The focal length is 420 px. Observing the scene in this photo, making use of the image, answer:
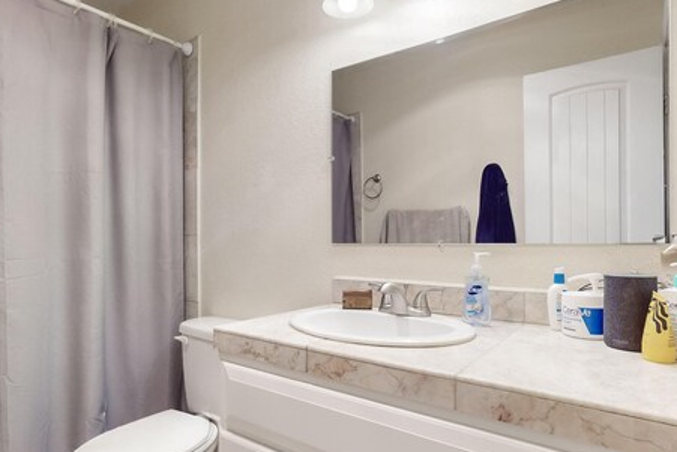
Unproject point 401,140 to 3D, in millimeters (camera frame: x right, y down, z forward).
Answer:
(195, -277, 1425)

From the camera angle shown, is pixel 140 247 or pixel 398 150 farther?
pixel 140 247

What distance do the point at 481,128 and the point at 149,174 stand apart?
132 centimetres

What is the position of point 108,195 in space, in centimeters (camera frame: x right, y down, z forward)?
(-95, -12, 165)

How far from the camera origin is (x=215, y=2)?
1.87 m

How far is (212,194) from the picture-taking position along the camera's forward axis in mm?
1862

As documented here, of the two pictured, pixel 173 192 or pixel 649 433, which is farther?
pixel 173 192

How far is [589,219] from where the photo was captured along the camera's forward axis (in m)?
1.14

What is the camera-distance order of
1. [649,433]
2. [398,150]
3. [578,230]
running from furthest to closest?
[398,150], [578,230], [649,433]

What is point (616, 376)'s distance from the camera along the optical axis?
2.39 ft

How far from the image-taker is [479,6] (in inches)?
50.2

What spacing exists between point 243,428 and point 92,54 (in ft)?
4.86

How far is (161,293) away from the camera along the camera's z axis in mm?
1766

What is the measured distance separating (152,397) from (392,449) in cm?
133

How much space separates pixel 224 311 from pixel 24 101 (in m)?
1.09

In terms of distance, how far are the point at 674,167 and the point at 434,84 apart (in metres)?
0.63

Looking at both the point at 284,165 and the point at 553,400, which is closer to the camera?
the point at 553,400

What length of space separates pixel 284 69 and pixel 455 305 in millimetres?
1066

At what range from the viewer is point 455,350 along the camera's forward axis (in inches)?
34.4

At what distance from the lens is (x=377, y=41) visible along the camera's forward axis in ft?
4.72

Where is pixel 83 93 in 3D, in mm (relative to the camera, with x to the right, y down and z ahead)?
(-982, -506, 1535)

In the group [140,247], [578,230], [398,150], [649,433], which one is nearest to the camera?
[649,433]

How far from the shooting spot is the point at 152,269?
5.75 feet
